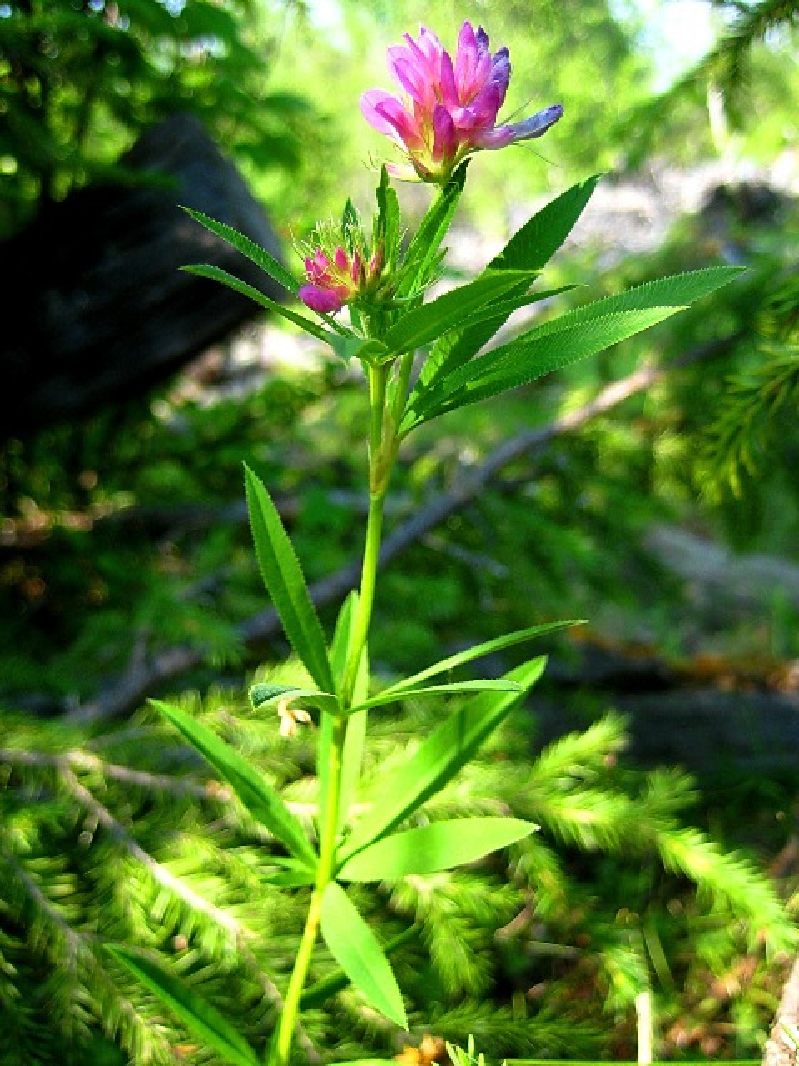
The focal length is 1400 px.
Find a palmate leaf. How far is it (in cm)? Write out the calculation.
Pixel: (566, 340)
Opposite edges: (406, 417), (733, 267)
Size in pixels = √((733 - 406)² + (417 - 267)²) = 360 px
Real size ≈ 6.2 cm
Distance = focal length × real size / size in pixels = 1400 × 6.2 / 360 = 24.1 cm
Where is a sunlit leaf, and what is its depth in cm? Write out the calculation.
Pixel: (287, 583)
Opposite edges: (245, 465), (327, 692)
Size in pixels = √((327 - 245)² + (692 - 465)²) = 241 px
Real size ≈ 4.4 cm
Distance = focal length × real size / size in pixels = 1400 × 4.4 / 241 = 25.6 cm
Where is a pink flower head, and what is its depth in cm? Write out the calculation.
Pixel: (448, 102)
Opposite edges: (362, 105), (558, 104)
Size in pixels = √((558 - 362)² + (105 - 104)²) = 196 px
Real size ≈ 3.2 cm
Distance = focal length × real size / size in pixels = 1400 × 3.2 / 196 = 22.9 cm
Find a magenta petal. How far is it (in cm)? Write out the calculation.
Pixel: (466, 55)
Opposite edges: (465, 85), (468, 22)
Size in pixels = √((468 - 465)² + (85 - 22)²) = 63 px
Real size ≈ 1.0 cm
Distance = focal length × real size / size in pixels = 1400 × 1.0 / 63 = 22.2 cm
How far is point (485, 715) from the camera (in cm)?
27.0
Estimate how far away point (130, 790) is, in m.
0.351
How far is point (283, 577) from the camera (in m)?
0.258
